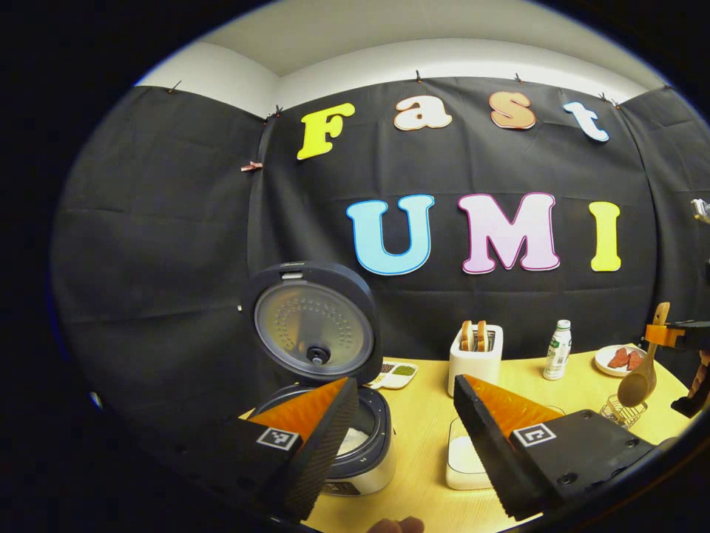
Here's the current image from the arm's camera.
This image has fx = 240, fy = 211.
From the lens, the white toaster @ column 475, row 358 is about 43 centimeters away.
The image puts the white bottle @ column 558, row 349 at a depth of 39 centimeters.
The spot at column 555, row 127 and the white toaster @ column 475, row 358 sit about 98 centimeters from each other.
